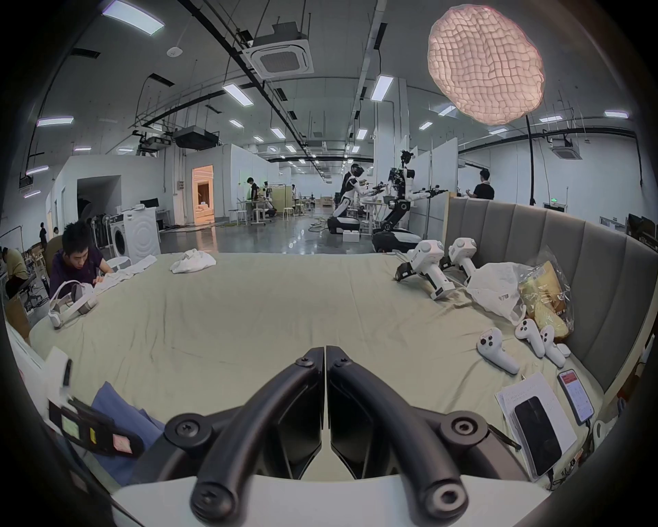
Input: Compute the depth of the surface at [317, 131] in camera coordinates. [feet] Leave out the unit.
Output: 21.8
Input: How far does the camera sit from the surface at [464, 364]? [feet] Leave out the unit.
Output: 1.0
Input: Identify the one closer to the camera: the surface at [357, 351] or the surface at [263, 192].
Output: surface at [357, 351]
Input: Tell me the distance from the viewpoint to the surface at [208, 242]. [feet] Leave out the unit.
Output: 12.5
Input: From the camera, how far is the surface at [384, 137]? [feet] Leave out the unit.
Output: 16.4
